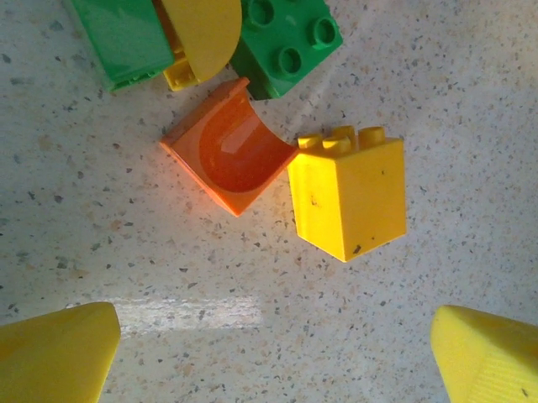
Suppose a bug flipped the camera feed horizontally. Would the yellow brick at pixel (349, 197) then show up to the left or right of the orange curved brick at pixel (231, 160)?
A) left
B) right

A

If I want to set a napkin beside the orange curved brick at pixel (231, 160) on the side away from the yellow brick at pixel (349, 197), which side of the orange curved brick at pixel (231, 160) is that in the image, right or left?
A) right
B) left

B

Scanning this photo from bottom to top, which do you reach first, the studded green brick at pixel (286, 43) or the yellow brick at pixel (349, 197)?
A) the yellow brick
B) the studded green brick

A

